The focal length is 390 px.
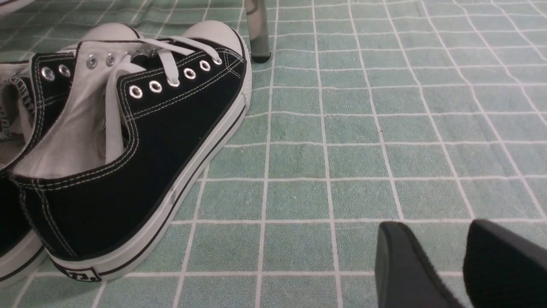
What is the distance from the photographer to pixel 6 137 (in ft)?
0.902

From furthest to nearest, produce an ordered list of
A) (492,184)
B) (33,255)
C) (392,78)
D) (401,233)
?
(392,78)
(492,184)
(33,255)
(401,233)

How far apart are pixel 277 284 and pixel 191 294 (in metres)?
0.054

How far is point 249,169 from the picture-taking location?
1.042 feet

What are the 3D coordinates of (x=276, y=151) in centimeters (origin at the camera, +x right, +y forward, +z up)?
(-0.4, 33.1, 0.8)

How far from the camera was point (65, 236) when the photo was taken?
0.218 meters

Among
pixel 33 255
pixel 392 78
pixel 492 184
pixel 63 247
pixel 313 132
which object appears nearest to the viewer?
pixel 63 247

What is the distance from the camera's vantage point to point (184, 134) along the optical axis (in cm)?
29.3

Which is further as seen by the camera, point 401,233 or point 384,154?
point 384,154

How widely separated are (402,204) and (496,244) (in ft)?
0.644

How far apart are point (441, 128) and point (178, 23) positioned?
35.5cm

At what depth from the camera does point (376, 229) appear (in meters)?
0.271

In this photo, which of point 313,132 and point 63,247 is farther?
point 313,132

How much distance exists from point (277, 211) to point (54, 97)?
170 mm

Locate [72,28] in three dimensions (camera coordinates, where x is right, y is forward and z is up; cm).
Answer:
(-27.3, 50.8, 17.3)

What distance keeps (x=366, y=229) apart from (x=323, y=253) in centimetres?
3.7

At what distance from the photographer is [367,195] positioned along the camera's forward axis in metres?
0.293

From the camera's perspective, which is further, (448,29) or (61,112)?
(448,29)

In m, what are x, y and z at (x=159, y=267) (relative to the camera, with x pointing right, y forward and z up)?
(-0.081, 0.258, -0.071)

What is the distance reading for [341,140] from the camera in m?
0.338

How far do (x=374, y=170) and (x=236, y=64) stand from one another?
6.22 inches

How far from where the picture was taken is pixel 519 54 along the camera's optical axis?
0.425m

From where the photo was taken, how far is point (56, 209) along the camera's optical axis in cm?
20.7
